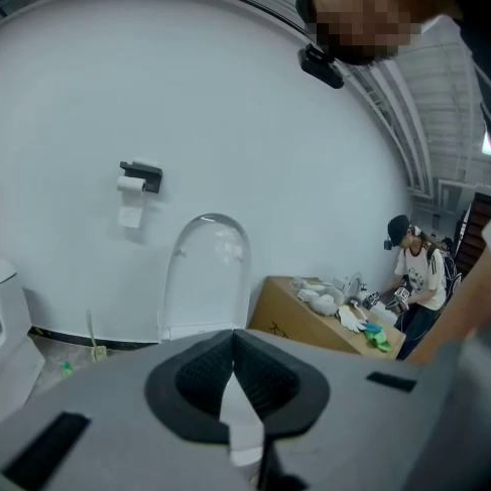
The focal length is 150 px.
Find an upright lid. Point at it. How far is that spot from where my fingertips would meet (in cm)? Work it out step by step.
Where the fingertips would meet: pixel (240, 326), depth ~ 11.0 cm
Upright lid: pixel (207, 268), depth ~ 60.5 cm
Ahead = object depth - fingertip depth = 60.5 - 11.0 = 49.5 cm
Right of the fingertips ~ -9.8 cm
Down from the fingertips ~ -0.5 cm
Straight-line distance = sqrt(ahead**2 + right**2 + down**2) = sqrt(49.5**2 + (-9.8)**2 + (-0.5)**2) = 50.5 cm
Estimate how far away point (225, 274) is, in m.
0.65
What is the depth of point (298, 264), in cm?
105.5
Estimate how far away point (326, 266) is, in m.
1.19
